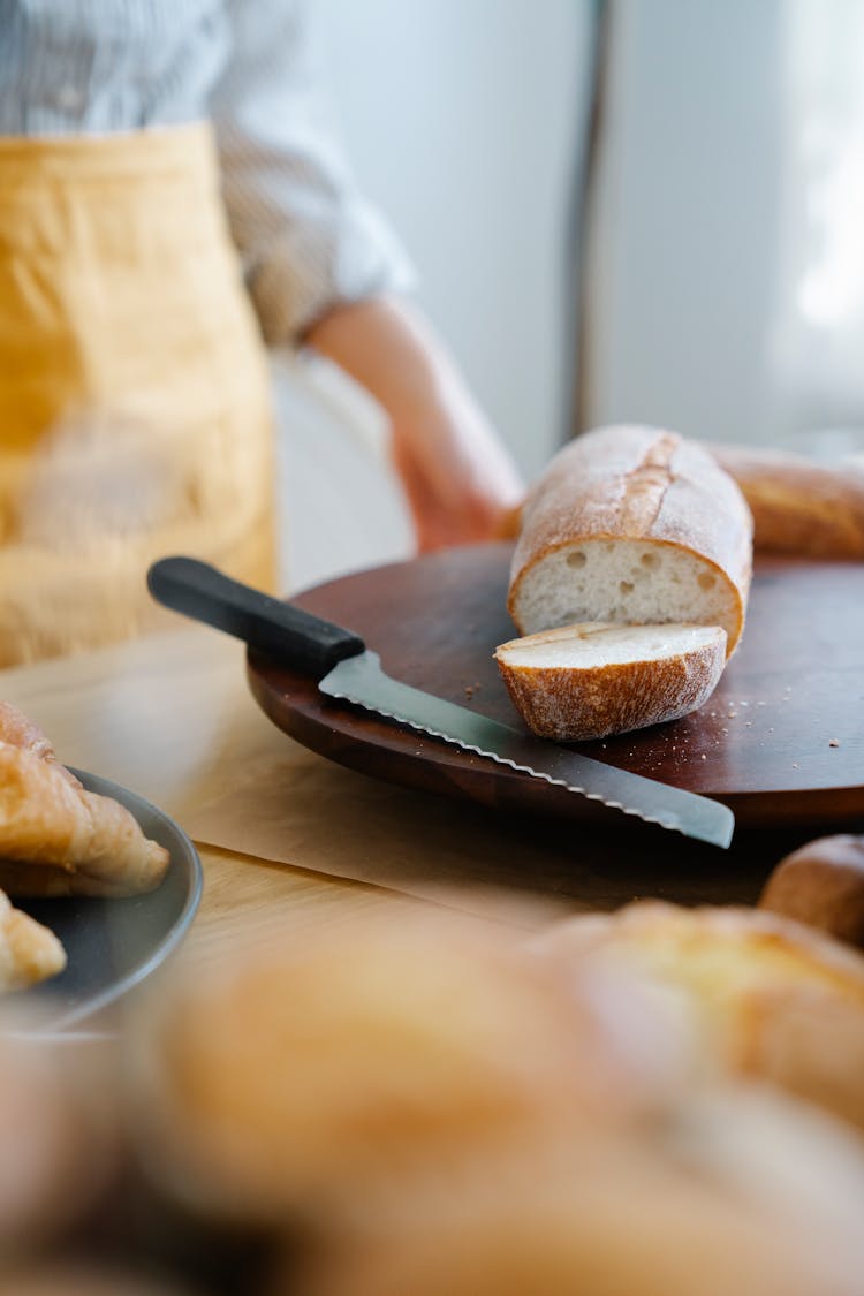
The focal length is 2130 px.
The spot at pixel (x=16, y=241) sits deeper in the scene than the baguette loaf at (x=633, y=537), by 417mm.
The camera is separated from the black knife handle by 1020mm.
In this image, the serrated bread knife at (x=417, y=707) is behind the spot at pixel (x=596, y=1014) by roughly 422mm.
